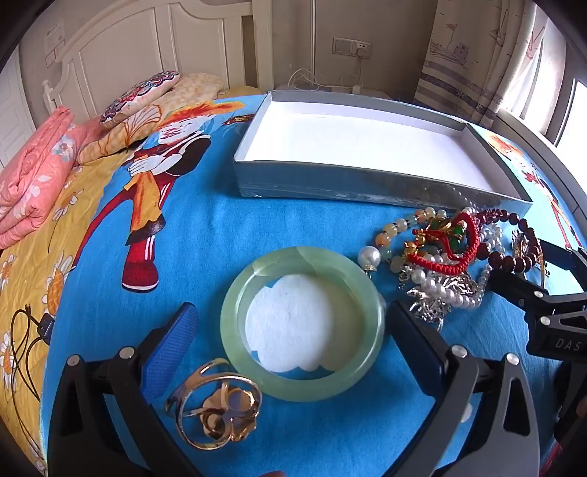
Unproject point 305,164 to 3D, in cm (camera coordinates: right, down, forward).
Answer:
(0.8, -4.9, 13.7)

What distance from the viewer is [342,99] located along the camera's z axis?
0.794 feet

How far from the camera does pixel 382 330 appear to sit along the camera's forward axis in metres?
0.097

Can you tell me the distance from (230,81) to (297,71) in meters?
0.304

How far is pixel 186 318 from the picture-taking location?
0.312ft

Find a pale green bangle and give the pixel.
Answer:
[303,322]

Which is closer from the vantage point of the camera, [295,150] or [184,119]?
[295,150]

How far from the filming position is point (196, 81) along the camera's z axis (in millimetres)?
685

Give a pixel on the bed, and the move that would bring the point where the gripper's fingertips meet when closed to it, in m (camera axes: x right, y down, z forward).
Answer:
(219, 234), offset (-0.048, -0.040, 0.016)

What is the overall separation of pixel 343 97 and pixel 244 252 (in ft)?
0.768

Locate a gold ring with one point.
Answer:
(215, 403)

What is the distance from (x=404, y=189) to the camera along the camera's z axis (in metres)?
0.144

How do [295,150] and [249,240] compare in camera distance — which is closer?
[249,240]

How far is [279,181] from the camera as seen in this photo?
149 millimetres

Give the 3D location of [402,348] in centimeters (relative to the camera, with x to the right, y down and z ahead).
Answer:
(5.0, 4.9, 8.6)

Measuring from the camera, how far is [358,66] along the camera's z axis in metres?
0.766

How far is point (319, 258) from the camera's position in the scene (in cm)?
11.7

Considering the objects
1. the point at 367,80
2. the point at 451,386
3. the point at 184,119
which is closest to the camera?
the point at 451,386

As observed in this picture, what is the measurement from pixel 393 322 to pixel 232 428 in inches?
3.52

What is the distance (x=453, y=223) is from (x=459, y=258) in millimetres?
41
